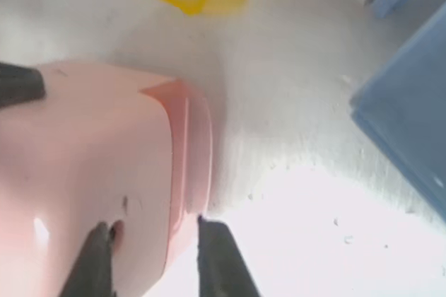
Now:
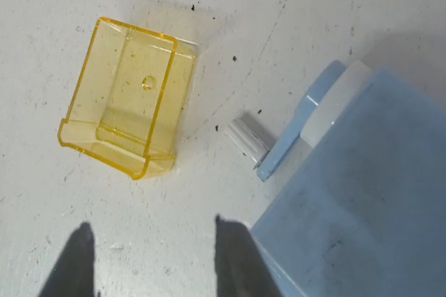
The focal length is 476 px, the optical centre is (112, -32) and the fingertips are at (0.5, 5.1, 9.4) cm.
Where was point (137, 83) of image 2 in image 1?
out of view
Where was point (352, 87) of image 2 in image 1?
out of view
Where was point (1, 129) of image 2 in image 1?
out of view
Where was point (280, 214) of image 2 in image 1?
[425, 60]
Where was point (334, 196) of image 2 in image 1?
out of view
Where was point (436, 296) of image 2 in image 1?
out of view
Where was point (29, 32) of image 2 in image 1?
out of view
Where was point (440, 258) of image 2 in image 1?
out of view
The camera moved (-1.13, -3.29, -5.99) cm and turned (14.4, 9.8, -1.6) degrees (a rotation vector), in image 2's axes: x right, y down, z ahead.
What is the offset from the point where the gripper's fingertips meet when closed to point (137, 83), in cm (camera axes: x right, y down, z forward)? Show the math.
Same point in image 1: out of view, so can't triangulate
Depth ~ 23.4 cm
Right of the camera ~ 1.2 cm
Down from the camera ~ 5.2 cm
From the fingertips = (right, down, depth) - fingertips = (1.2, 5.2, 23.4) - (0.5, 5.1, 9.4) = (0.7, 0.1, 14.0) cm
Would the fingertips close on that exact spot? no
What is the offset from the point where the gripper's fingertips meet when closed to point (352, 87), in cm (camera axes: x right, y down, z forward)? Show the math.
Same point in image 1: out of view, so can't triangulate
Depth ~ 16.6 cm
Right of the camera ~ 8.3 cm
Down from the camera ~ 3.8 cm
From the fingertips = (right, down, depth) - fingertips = (8.3, 3.8, 16.6) - (0.5, 5.1, 9.4) = (7.8, -1.3, 7.2) cm
Would the fingertips close on that exact spot? no
